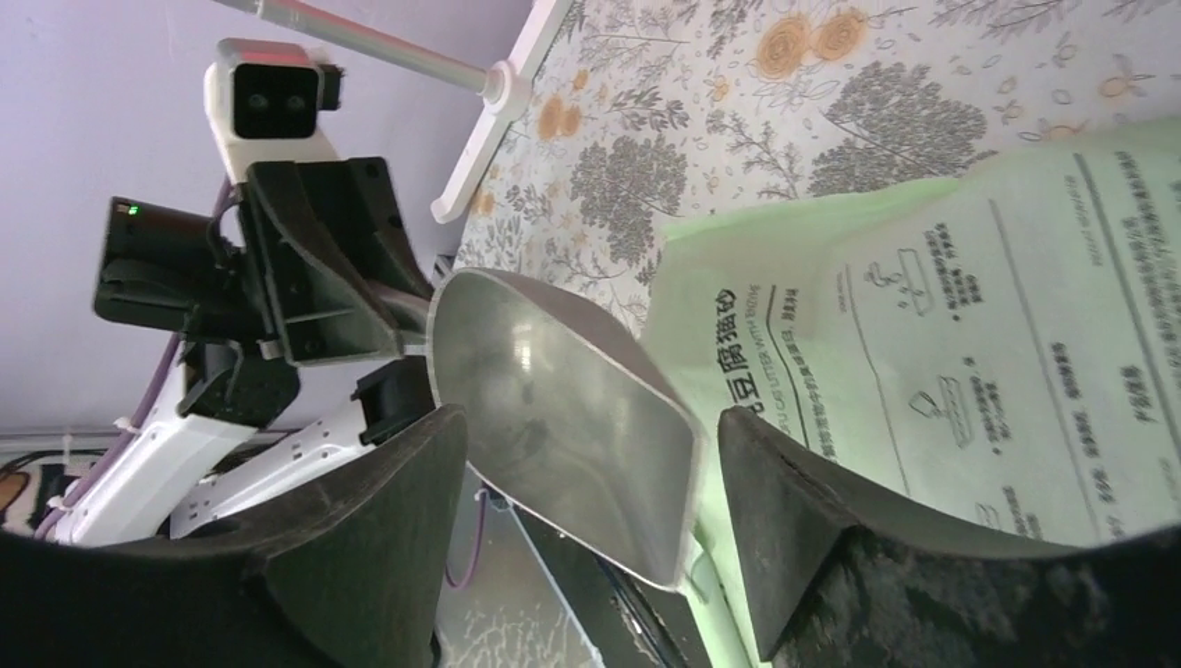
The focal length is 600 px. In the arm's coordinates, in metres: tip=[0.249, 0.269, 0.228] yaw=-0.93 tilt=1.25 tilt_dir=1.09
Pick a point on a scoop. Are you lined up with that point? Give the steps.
Scoop: pixel (584, 430)
Where the gripper would land if lowered straight down: (669, 416)
Gap right in the image ≈ -0.054 m
Gap up in the image ≈ -0.004 m
Image right, in the arm's axes = (cos(yaw), sin(yaw)) = (cos(-0.93), sin(-0.93)) = (0.598, -0.802)
Image up, in the arm's axes = (-sin(yaw), cos(yaw)) = (0.802, 0.598)
Move = gap right × image right + gap up × image up = -0.054 × (0.598, -0.802) + (-0.004) × (0.802, 0.598) = (-0.036, 0.041) m
New position = tip + move = (0.249, 0.269) + (-0.036, 0.041) = (0.213, 0.310) m
Length of the move = √((-0.036)² + 0.041²) = 0.055 m
Lined up (within 0.02 m)? 0.055 ≥ 0.02, so no
